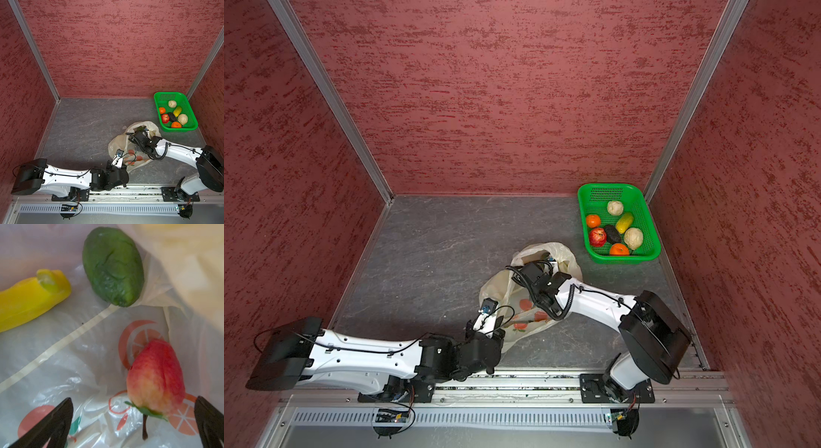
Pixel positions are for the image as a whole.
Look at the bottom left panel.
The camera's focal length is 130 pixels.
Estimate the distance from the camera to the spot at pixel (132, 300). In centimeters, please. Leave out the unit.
12
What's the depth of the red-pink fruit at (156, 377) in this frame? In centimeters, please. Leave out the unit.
11
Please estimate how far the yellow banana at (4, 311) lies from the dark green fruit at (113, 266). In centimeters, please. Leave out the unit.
11
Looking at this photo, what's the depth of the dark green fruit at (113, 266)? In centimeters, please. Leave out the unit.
11
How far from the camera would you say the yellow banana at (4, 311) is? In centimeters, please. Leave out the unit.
14
